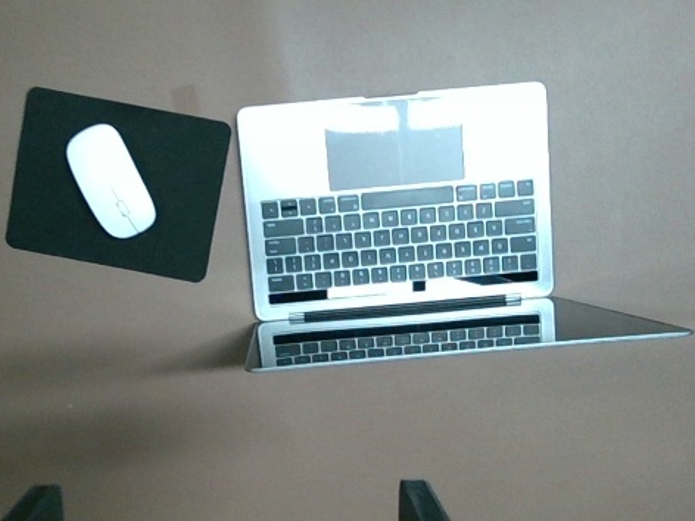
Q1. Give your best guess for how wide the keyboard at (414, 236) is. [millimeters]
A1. I'd say 91 mm.

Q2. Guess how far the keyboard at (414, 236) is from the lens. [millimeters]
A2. Depth: 568 mm.

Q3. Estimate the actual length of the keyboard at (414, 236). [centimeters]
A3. Roughly 27.1 cm at its longest.

